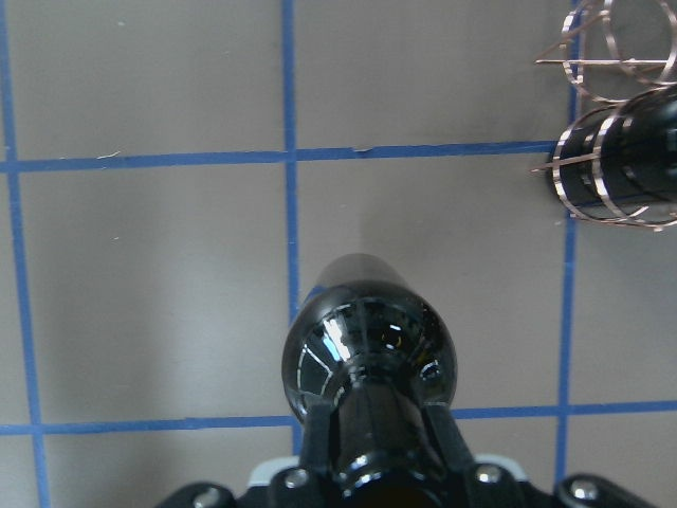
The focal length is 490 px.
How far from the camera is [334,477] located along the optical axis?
4.61 inches

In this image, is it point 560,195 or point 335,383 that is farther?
point 560,195

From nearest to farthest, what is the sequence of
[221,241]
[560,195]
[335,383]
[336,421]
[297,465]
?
[297,465], [336,421], [335,383], [560,195], [221,241]

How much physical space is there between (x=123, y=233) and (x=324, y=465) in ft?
1.224

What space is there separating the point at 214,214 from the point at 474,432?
31.5 cm

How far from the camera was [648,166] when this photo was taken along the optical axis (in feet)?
0.873

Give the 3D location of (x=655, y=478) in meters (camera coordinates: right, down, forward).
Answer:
(0.301, 0.221, 0.471)

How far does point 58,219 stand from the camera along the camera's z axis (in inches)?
17.02

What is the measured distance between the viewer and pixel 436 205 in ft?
1.426

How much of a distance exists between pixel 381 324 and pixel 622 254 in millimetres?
350

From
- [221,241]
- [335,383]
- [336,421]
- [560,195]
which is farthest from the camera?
[221,241]

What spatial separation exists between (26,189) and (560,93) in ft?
1.554

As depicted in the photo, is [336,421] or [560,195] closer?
[336,421]

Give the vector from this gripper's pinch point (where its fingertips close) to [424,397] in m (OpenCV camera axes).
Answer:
(0.019, -0.006, 0.021)

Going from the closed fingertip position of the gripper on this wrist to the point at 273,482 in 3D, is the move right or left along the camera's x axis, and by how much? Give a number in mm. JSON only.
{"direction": "left", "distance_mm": 27}

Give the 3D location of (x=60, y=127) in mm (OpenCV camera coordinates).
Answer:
(-246, -107, 422)

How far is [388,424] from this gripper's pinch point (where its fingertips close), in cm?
3.4

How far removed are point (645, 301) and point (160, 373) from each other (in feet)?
1.482

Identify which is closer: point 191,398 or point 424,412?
point 424,412

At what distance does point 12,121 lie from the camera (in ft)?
1.382

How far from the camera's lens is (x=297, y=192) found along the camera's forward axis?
0.431 m

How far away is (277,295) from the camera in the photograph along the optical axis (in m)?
0.443

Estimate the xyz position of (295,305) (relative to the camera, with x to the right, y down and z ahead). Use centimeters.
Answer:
(-4.5, 4.9, 44.4)

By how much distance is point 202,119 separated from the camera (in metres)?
0.423

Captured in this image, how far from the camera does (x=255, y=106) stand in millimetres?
422

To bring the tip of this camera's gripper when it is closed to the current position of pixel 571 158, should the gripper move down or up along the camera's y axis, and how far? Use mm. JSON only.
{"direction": "up", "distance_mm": 128}

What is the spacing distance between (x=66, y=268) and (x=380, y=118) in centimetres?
31.0
